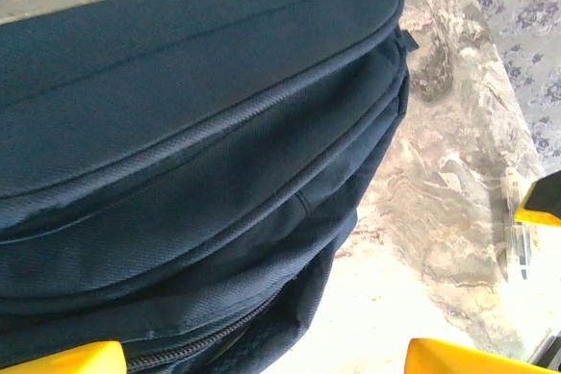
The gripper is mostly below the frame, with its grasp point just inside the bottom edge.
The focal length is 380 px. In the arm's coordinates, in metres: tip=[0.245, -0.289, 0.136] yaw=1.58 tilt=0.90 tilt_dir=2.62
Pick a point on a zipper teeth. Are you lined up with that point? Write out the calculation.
Zipper teeth: pixel (142, 362)
Where the gripper would land, going straight down: (184, 352)
Offset right in the picture ≈ -0.015 m
Offset up in the picture ≈ -0.004 m
Picture right, in the arm's axes = (cos(yaw), sin(yaw)) = (cos(1.58), sin(1.58)) = (-0.009, 1.000)
Picture up, in the arm's axes = (-sin(yaw), cos(yaw)) = (-1.000, -0.009)
Move = offset right · picture right + offset up · picture up = -0.015 · (-0.009, 1.000) + (-0.004) · (-1.000, -0.009) = (0.004, -0.015) m
Target = tip + move = (0.245, -0.289) + (0.004, -0.015) = (0.249, -0.304) m
Distance to move = √(0.004² + (-0.015)²) = 0.016 m
Lined up (within 0.02 m)? 0.016 < 0.02, so yes
